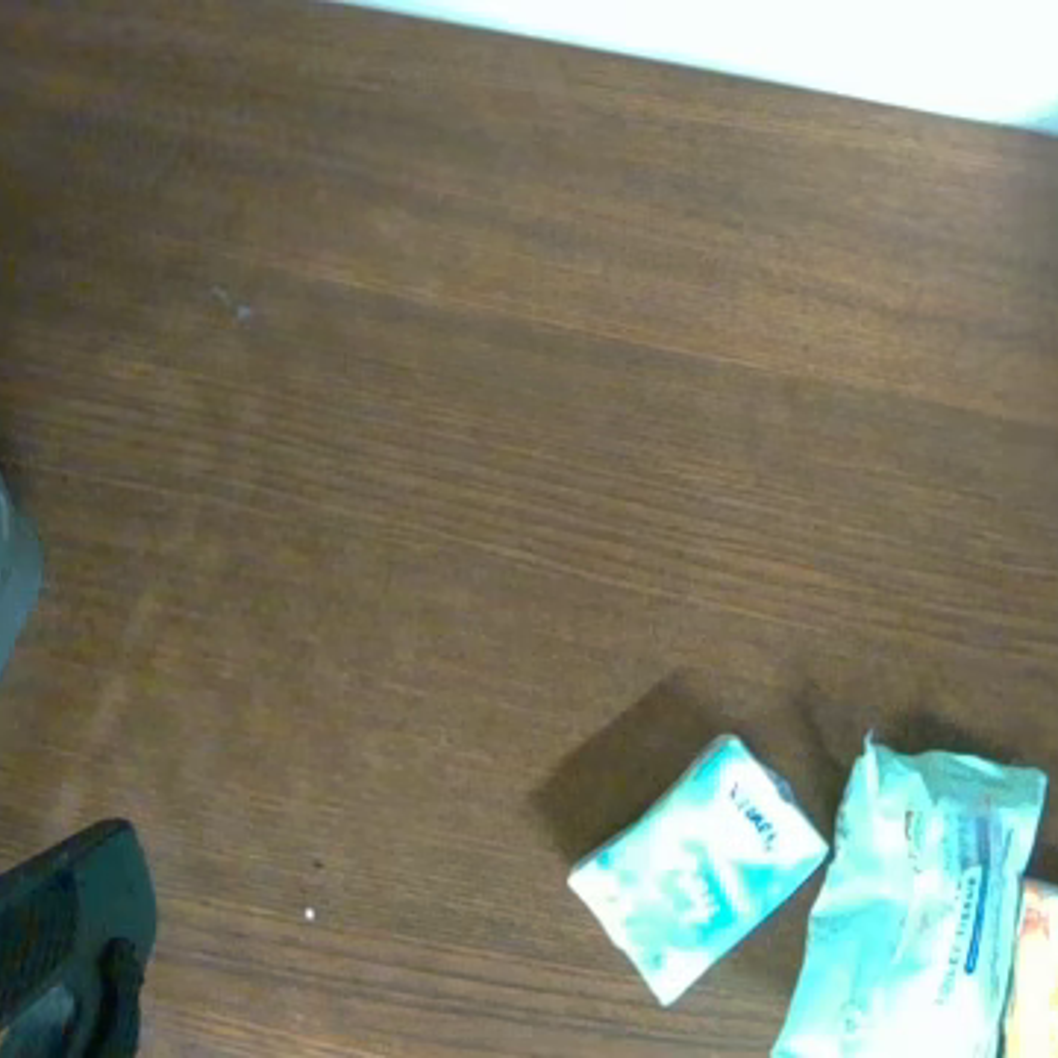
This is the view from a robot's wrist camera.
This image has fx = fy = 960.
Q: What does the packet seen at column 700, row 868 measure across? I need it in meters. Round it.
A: That'd be about 0.05 meters.
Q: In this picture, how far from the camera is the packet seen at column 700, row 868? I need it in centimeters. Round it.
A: Around 32 centimeters.
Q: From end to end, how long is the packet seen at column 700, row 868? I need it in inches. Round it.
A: close to 3 inches
